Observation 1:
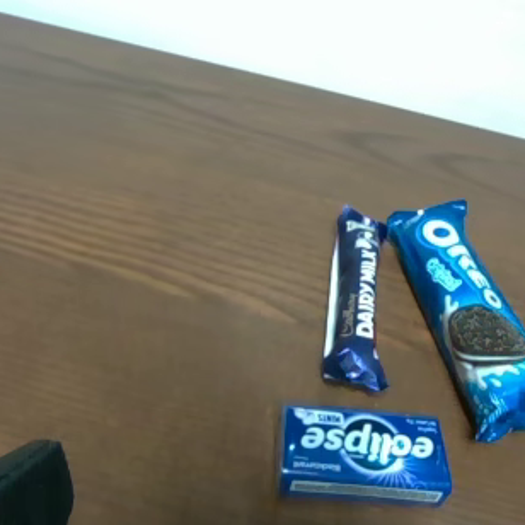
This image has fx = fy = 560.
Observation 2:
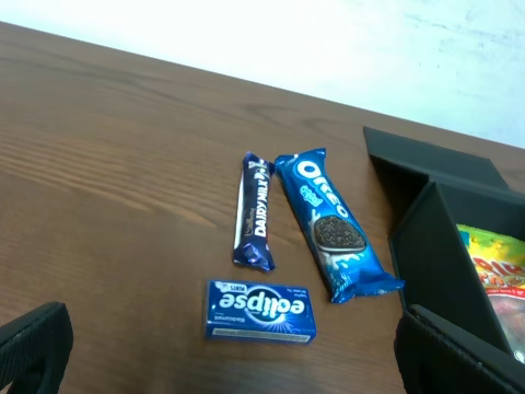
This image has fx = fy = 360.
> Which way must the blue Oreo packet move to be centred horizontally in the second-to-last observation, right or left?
left
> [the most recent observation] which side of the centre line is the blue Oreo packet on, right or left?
right
